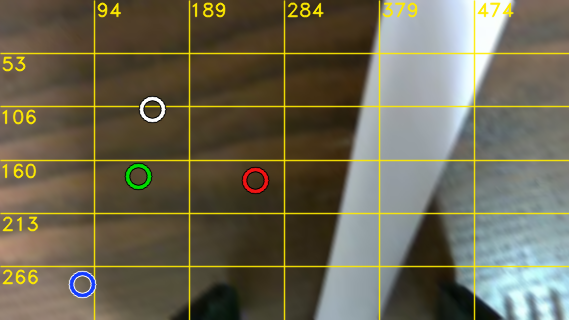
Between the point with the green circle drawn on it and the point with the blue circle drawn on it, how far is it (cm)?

3.2 centimetres

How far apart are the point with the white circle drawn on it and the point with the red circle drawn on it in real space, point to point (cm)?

2.6 centimetres

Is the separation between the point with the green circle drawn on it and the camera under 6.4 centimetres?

no

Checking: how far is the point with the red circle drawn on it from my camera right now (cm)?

9.3 centimetres

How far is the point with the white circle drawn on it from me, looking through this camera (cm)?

9.3 centimetres

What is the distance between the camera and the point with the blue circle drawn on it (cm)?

10.7 centimetres

